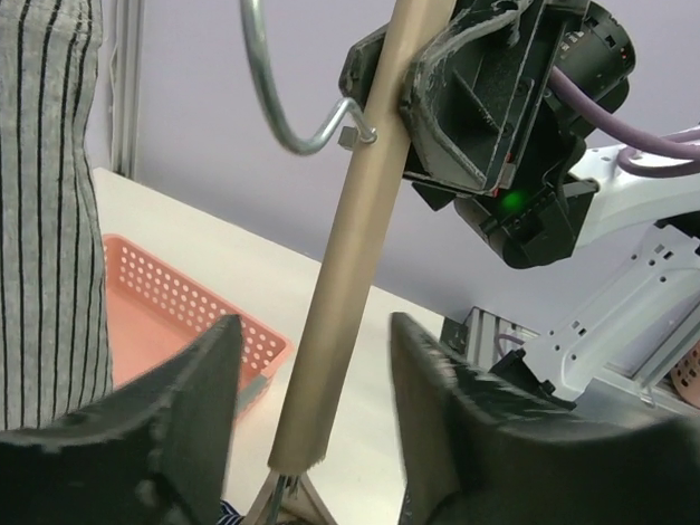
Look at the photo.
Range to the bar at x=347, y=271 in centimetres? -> 15.2
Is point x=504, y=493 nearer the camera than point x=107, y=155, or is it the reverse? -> point x=504, y=493
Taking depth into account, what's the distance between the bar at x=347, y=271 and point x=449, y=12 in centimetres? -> 9.3
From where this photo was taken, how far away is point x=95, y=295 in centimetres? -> 19.1
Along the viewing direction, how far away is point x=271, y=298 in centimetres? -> 73.1
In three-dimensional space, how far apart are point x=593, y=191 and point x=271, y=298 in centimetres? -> 50.2
